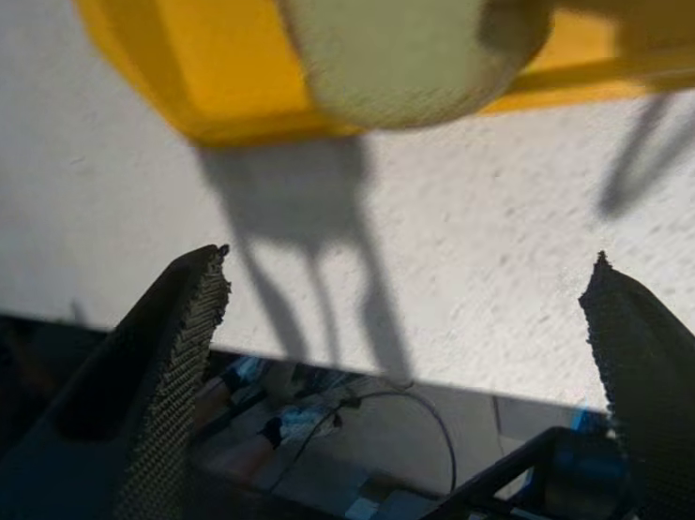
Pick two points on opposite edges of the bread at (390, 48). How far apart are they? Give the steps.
Physical size ≈ 9.1 cm
Opposite edges: (295, 48), (541, 48)
Apparent size = 541 − 295 = 246 px
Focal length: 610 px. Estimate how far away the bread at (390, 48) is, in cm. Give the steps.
Distance = focal length × physical size ÷ apparent size = 610 × 9.1 ÷ 246 = 22.6 cm
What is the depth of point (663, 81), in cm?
19.4
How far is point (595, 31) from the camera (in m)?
0.209
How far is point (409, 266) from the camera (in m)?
0.313
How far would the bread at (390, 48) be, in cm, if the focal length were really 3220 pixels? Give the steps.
Distance = focal length × physical size ÷ apparent size = 3220 × 9.1 ÷ 246 = 119.1 cm
